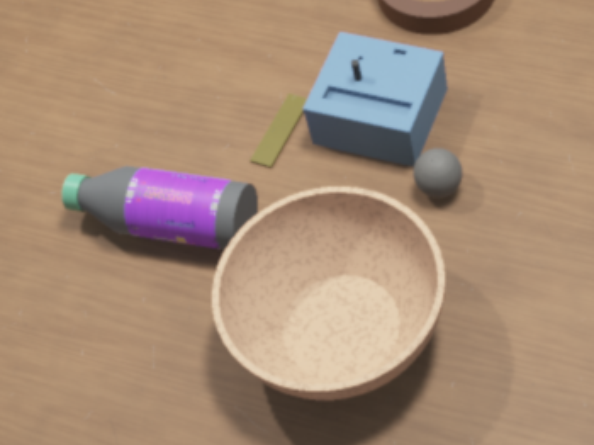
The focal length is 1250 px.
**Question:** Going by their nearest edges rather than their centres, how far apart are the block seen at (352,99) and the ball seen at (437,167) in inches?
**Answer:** About 0.4 inches.

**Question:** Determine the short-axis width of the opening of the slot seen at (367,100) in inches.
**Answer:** About 0.5 inches.

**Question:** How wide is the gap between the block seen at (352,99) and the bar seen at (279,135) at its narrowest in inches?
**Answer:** About 0.8 inches.

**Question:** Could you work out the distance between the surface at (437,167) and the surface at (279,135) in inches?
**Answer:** About 6.2 inches.

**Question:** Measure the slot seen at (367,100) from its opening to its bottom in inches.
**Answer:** About 0.3 inches.

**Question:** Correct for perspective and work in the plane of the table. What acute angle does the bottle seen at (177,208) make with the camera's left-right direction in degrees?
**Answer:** About 16 degrees.

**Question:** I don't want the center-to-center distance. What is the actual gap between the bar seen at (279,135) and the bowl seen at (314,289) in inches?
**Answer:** About 3.8 inches.

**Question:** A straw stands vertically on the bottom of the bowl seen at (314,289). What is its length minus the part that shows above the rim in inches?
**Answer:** About 2.6 inches.

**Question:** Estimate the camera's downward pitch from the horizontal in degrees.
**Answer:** About 55 degrees.

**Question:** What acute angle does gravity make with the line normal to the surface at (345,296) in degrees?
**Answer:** About 0 degrees.

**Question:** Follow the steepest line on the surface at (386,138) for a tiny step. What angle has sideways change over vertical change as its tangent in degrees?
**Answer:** About 0 degrees.

